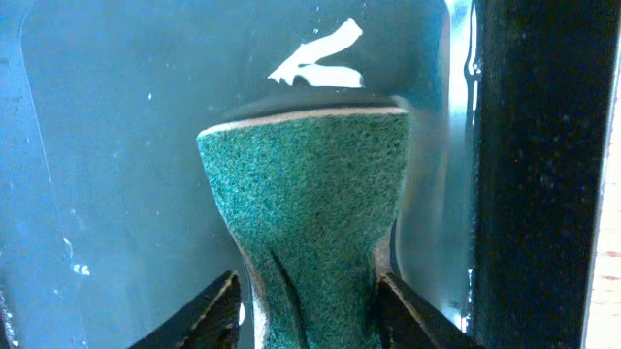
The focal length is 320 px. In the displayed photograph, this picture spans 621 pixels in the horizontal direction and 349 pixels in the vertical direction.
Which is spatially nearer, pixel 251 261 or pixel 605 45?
pixel 605 45

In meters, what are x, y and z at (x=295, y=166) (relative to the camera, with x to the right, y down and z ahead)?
(-0.003, -0.002, 0.076)

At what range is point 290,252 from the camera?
0.270 feet

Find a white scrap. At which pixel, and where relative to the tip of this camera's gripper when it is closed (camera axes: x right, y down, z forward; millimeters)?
[315,56], offset (3, -72, 5)

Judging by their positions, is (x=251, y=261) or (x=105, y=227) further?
(x=105, y=227)

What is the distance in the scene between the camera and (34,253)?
11.2cm

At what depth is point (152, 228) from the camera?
0.364ft

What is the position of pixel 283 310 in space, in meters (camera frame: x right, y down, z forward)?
(-0.007, 0.038, 0.087)

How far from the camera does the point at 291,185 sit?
78 mm

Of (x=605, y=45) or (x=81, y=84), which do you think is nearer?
(x=605, y=45)

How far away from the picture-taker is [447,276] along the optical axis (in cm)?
11.0

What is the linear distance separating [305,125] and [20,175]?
10.4 centimetres

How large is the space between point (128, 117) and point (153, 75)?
0.017 m

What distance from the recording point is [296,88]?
10.1cm

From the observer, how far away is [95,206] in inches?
4.30

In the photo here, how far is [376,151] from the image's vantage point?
0.077 m

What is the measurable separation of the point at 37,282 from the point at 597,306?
8.27 inches

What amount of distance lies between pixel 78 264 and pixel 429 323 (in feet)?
0.391

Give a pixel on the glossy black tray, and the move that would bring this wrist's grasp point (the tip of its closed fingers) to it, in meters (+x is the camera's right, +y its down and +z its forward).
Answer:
(115, 145), offset (-0.064, -0.044, 0.011)

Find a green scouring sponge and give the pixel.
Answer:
[310, 184]
